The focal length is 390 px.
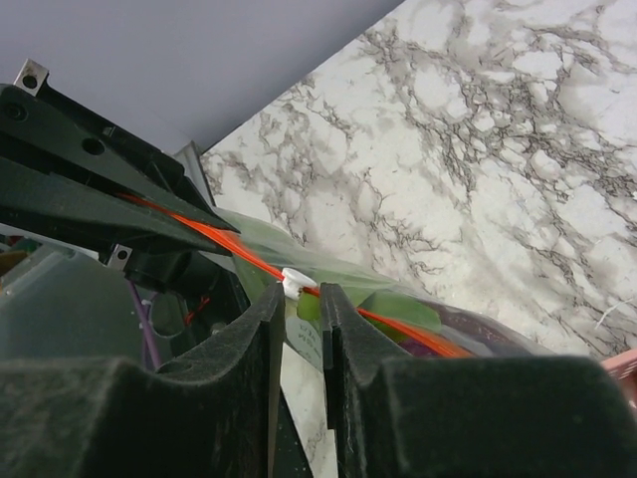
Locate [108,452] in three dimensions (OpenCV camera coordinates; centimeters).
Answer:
(-1.6, 1.6, 3.0)

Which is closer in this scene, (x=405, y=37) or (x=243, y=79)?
(x=405, y=37)

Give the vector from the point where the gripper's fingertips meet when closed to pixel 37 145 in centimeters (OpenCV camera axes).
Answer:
(-12.3, -6.2, 2.8)

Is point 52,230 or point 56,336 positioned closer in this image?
point 52,230

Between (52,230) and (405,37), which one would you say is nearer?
(52,230)

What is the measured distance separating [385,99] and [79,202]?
454 mm

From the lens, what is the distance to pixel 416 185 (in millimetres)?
462

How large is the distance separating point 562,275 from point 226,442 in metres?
0.377

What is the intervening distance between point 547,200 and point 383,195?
0.175m

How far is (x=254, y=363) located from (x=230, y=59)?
2.116ft

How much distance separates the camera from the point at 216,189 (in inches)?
24.46

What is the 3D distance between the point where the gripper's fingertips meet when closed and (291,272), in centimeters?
3.1

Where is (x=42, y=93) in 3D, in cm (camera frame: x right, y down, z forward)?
(-14.0, -7.4, 19.4)

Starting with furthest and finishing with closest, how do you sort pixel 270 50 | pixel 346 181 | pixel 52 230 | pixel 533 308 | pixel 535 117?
pixel 270 50, pixel 346 181, pixel 535 117, pixel 533 308, pixel 52 230

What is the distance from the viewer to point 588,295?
338 mm

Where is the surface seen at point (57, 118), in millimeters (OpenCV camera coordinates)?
(-124, -58, 182)

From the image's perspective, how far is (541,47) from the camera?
1.540 feet

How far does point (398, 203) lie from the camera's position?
0.463 m

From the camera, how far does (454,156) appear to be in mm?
456

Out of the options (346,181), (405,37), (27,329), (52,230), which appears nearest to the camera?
(52,230)

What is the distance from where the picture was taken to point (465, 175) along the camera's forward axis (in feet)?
1.445

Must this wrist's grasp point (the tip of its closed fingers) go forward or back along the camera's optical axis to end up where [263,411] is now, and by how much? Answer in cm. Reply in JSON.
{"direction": "back", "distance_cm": 6.7}

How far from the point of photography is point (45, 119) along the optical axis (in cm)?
18.0

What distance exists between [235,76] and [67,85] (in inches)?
9.69

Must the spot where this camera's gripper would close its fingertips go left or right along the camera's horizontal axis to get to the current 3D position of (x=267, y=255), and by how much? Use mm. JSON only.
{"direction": "left", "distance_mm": 20}

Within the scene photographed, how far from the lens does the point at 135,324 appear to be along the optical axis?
0.567m

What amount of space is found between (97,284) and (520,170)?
0.650m
